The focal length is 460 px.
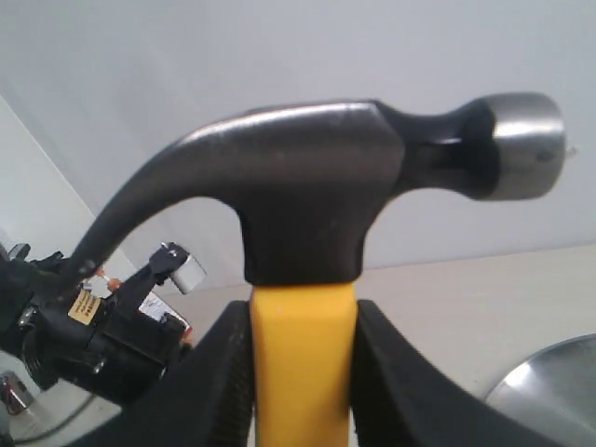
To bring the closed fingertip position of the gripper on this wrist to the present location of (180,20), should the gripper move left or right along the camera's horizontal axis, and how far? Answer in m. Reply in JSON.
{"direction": "left", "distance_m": 0.200}

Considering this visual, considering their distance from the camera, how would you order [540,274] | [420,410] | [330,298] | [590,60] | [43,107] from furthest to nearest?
[43,107] > [540,274] > [590,60] > [330,298] > [420,410]

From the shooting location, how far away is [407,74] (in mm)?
575

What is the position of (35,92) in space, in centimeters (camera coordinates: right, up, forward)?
(-65.8, 28.8, 117.0)

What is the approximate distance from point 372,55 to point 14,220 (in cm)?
111.7

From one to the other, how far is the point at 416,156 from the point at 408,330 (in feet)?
1.935

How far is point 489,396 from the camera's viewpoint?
44.3cm

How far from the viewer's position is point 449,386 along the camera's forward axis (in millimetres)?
77

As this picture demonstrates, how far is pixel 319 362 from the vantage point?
99mm

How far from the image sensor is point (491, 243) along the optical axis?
0.652 meters

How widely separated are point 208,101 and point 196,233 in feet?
1.445

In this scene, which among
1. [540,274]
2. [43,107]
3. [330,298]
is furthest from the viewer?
[43,107]

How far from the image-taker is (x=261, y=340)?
98 mm

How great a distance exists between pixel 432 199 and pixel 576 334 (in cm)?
26.6

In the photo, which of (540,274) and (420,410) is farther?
(540,274)

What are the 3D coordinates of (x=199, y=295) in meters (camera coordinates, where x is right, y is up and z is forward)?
(-0.294, -0.270, 1.394)

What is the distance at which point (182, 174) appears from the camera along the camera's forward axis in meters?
0.086

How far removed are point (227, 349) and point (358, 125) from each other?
0.050 metres

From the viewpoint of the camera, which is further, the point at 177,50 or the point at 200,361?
the point at 177,50

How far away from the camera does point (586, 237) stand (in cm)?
56.0

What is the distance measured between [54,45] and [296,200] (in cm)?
115.5

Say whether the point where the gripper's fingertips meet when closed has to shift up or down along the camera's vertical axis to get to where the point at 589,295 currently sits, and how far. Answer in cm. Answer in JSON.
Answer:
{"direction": "down", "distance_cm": 6.1}

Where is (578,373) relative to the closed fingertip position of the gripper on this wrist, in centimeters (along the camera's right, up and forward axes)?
(24.8, -11.5, 29.0)

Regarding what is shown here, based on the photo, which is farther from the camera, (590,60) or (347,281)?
(590,60)

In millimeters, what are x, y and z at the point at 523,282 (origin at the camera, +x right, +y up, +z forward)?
(283, -95, 577)

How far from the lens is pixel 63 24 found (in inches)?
38.87

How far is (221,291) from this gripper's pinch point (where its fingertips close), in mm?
1225
